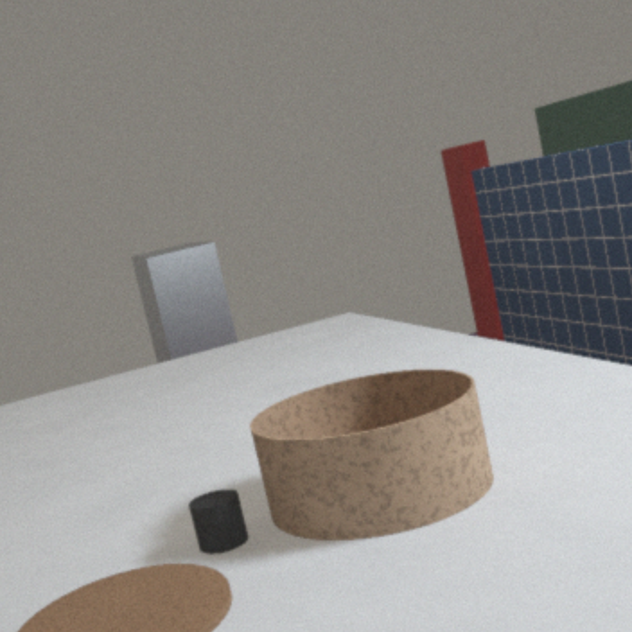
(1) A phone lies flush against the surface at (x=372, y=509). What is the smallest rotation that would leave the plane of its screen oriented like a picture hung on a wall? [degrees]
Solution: 0
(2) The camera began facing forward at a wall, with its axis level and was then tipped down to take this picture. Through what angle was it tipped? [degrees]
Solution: 8
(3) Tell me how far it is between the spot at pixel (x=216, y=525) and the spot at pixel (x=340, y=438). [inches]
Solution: 3.1
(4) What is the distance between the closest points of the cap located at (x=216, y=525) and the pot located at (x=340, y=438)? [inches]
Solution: 0.6
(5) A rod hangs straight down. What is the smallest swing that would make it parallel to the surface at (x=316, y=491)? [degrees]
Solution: 0
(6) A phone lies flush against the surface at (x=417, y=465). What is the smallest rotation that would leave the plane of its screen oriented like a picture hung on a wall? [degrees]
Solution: 0
